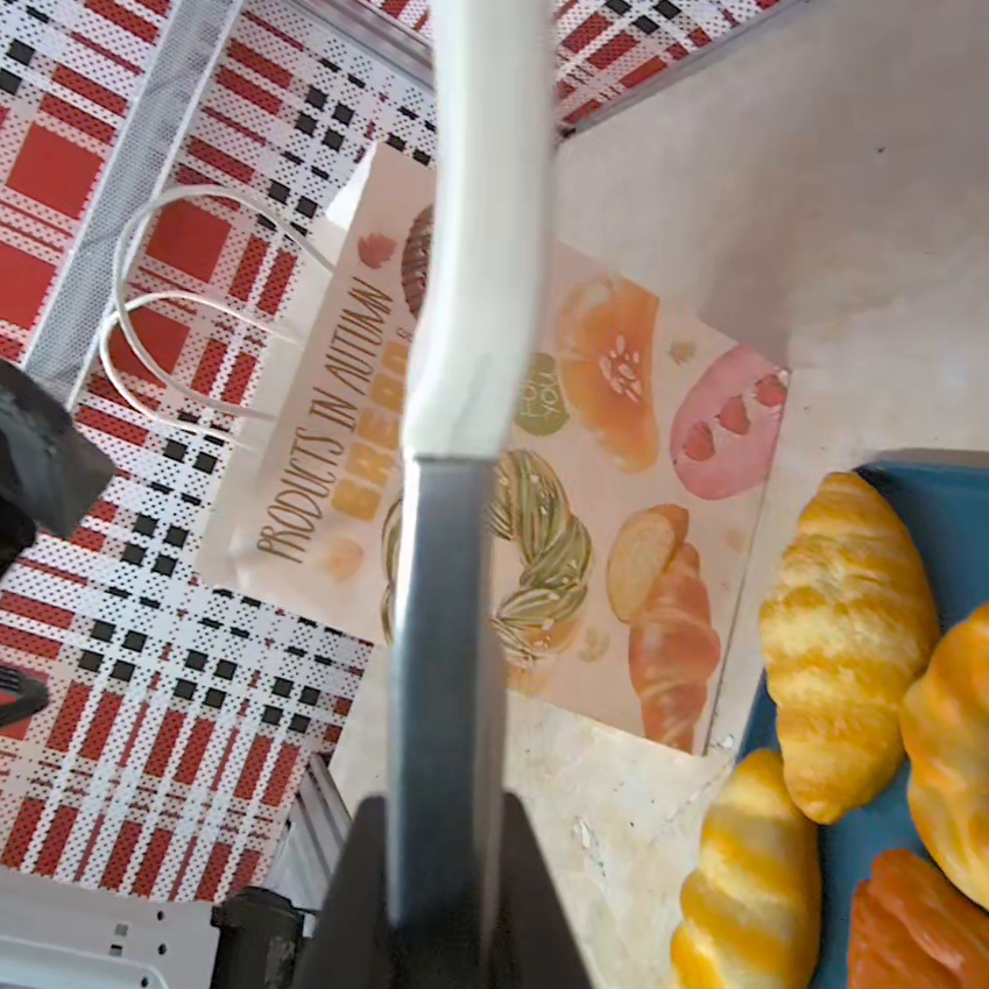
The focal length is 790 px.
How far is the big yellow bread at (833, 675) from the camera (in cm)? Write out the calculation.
Real size ~ 12.5 cm
Edges: (797, 804), (883, 500)
Size in pixels = sqrt((883 - 797)**2 + (804 - 500)**2) = 316 px
Distance = focal length * real size / size in pixels = 790 * 12.5 / 316 = 31.2 cm
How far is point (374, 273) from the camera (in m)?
0.359
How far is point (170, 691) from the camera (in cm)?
84.5
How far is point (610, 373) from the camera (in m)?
0.404
